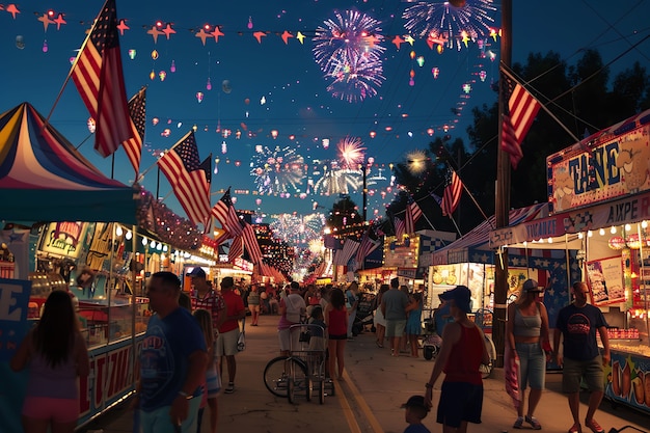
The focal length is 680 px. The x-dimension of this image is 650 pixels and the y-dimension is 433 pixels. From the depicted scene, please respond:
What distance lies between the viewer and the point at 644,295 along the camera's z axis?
473 inches

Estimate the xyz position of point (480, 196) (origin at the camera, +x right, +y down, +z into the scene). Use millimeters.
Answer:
(10444, -1327, 45812)

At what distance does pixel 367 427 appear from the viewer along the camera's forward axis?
29.0 ft

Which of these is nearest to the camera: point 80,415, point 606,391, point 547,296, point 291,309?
point 80,415

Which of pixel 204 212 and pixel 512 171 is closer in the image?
pixel 204 212

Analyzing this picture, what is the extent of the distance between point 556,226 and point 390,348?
32.8 ft

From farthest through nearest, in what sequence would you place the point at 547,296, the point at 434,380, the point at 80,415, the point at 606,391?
the point at 547,296
the point at 606,391
the point at 80,415
the point at 434,380

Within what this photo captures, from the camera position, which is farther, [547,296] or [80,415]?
[547,296]

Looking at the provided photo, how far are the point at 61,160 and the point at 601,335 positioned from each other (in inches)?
283

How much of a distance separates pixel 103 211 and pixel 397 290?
1201 centimetres

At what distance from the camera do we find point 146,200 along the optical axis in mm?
8320

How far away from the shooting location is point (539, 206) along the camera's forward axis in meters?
19.5

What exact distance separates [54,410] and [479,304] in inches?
643

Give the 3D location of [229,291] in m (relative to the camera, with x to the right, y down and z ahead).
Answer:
(-1.56, 1.23, 11.20)

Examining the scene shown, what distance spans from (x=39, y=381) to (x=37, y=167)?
3.64m

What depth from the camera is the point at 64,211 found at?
7.31 meters

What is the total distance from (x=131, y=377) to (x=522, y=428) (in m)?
5.57

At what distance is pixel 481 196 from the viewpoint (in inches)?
1801

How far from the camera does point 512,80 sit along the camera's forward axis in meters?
13.6

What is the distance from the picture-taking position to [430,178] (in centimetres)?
5306

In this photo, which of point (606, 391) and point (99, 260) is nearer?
point (606, 391)

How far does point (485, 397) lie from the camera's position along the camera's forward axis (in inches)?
459

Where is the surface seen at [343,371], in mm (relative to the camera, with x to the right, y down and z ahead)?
(374, 3183, 14008)
